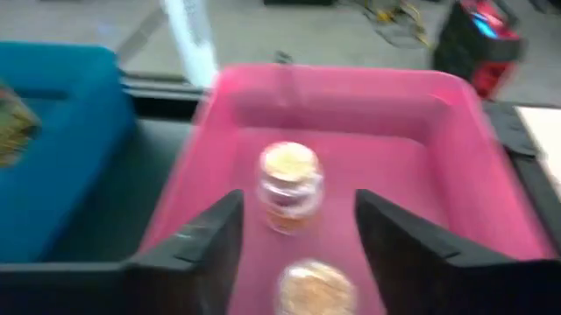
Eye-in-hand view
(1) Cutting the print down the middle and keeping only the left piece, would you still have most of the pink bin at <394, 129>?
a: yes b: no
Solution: b: no
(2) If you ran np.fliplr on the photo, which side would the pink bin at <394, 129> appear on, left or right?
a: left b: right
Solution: a: left
